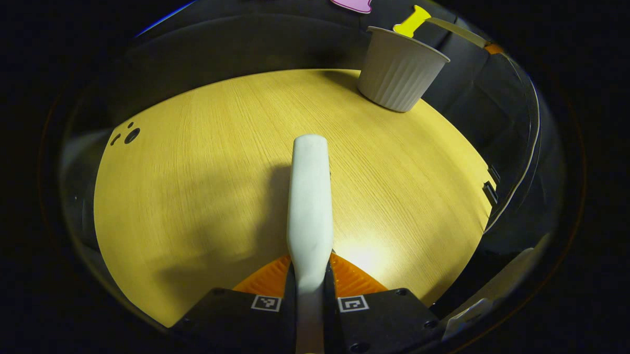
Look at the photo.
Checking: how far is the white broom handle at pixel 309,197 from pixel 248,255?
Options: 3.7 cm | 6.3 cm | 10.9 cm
10.9 cm
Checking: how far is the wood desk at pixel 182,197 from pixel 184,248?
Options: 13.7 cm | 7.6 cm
7.6 cm
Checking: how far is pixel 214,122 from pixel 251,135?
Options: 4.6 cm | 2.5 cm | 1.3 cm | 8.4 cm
8.4 cm
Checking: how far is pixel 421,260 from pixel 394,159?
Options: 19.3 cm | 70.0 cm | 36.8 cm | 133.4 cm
19.3 cm
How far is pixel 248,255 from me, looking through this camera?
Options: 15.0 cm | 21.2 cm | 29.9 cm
15.0 cm
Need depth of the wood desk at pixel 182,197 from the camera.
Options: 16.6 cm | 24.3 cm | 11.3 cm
16.6 cm
